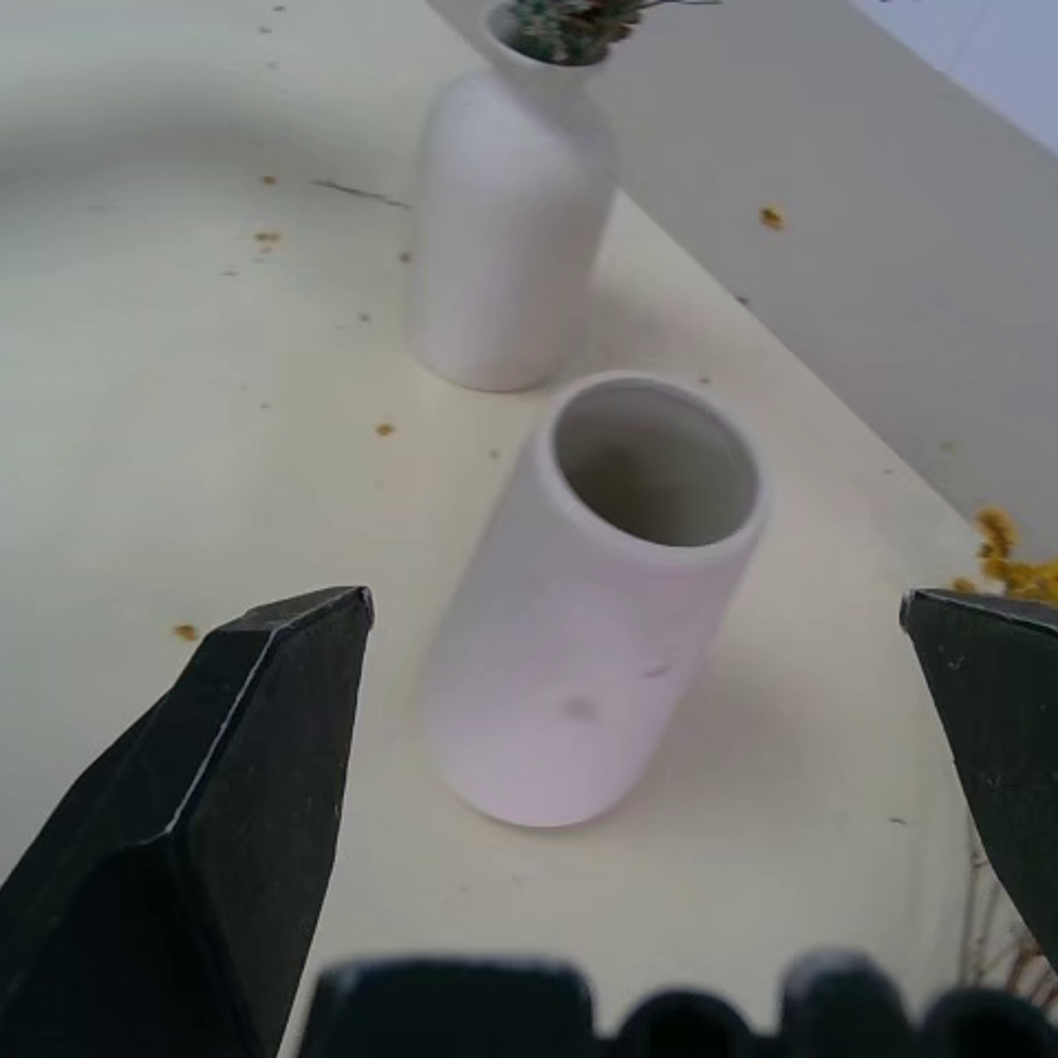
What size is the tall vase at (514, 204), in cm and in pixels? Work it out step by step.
Physical size ≈ 13.4 cm
Edges: (497, 388), (528, 57)
Apparent size = √((528 - 497)² + (388 - 57)²) = 332 px
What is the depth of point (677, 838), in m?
0.287
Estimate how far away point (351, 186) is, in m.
0.445
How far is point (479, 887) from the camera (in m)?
0.262
